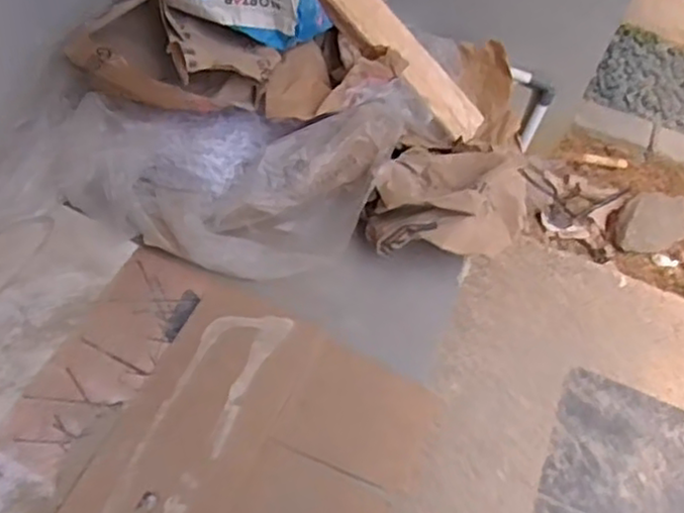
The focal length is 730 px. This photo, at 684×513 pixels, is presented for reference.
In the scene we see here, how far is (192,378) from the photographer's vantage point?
1.190 meters

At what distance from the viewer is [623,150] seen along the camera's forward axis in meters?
1.900

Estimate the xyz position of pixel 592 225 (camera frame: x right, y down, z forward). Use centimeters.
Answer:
(58.0, -7.5, 177.8)

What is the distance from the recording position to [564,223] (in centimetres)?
174.4

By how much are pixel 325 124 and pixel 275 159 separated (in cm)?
11.6

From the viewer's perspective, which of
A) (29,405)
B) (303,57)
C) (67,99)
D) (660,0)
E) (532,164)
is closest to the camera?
(29,405)

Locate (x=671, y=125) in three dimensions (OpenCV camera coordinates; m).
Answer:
(0.850, -0.344, 1.988)

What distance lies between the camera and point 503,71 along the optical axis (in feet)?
5.266

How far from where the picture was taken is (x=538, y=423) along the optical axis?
143.0 cm

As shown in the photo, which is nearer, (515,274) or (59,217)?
(59,217)

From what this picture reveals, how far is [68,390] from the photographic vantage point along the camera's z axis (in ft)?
3.770

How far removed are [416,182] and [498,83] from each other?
0.454m

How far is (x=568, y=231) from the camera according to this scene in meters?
1.742

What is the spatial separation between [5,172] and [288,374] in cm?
62.8

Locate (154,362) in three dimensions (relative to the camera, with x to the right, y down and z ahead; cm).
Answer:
(-31.9, 17.8, 120.7)

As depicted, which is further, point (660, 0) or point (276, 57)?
point (660, 0)

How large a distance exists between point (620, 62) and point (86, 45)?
1.528m

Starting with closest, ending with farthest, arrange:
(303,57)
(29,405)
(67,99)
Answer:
(29,405)
(67,99)
(303,57)

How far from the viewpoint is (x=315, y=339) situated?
50.55 inches

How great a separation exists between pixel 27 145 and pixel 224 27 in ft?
1.379

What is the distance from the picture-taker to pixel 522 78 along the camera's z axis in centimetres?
171.9

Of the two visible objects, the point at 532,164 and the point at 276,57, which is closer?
the point at 276,57

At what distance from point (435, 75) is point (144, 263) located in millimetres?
721
